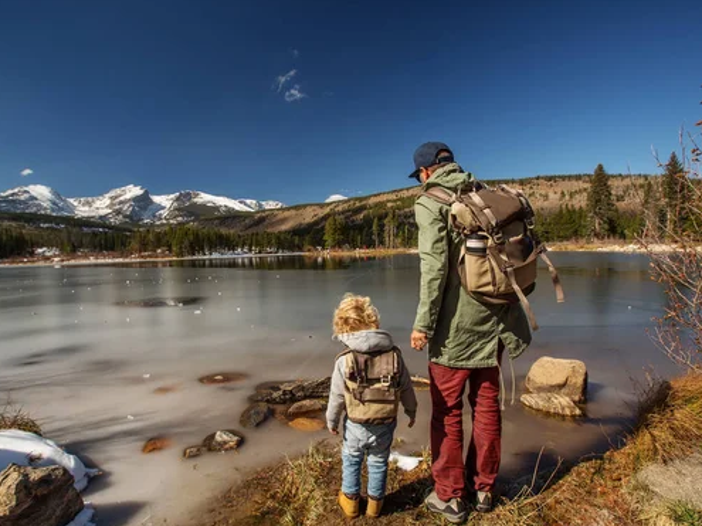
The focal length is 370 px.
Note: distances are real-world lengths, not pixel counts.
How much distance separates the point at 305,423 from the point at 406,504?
2506 millimetres

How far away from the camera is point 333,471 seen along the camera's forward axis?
12.0 feet

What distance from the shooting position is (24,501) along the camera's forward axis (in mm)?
2867

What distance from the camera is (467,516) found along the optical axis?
2.79 m

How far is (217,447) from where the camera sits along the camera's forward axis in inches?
183

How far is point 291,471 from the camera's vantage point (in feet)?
12.3

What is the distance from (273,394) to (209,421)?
1.10m

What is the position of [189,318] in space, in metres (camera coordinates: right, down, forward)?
(-5.93, 2.04, 13.50)

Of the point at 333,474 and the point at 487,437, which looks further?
the point at 333,474

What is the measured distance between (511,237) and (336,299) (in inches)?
576

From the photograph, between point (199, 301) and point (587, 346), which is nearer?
point (587, 346)

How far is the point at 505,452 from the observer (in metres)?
4.37

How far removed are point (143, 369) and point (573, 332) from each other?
10.7 metres

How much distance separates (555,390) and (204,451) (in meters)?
5.27

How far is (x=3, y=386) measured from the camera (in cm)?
697

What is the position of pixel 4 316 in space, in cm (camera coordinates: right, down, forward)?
(-1382, 217, 1454)

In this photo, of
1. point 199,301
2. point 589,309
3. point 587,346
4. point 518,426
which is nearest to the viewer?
point 518,426

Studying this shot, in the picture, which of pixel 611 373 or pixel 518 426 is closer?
pixel 518 426

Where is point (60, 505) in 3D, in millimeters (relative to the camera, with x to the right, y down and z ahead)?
(-2517, 2101, 3139)

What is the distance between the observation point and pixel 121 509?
354cm

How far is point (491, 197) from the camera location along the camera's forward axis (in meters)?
2.67

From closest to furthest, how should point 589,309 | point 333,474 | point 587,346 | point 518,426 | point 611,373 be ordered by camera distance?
point 333,474
point 518,426
point 611,373
point 587,346
point 589,309

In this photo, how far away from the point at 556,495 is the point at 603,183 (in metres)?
86.8
